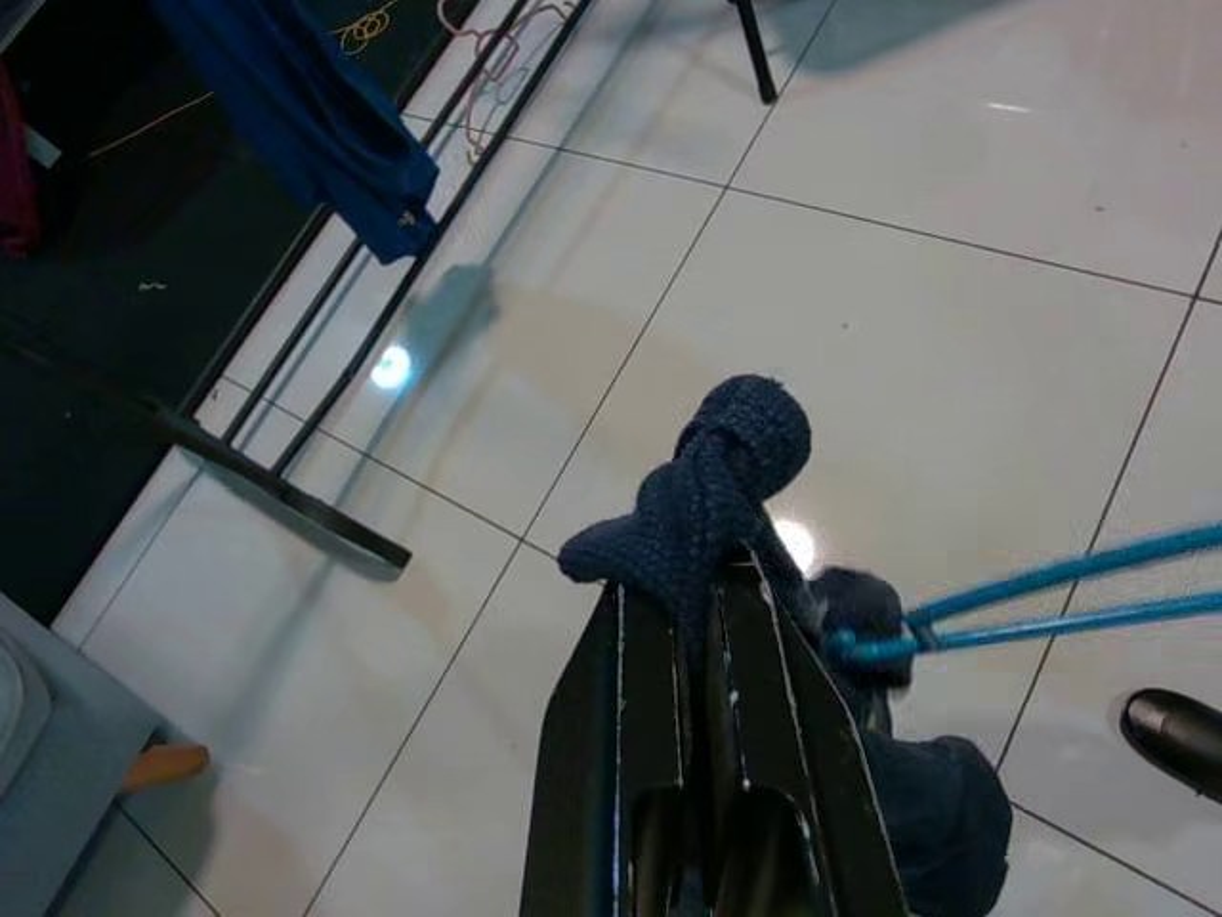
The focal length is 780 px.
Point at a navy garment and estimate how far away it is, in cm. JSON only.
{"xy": [298, 100], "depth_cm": 83.2}
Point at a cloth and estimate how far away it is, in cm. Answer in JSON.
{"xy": [697, 520], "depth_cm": 8.5}
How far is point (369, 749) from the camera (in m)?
0.947
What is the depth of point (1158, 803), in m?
0.694
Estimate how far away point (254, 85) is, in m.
0.805
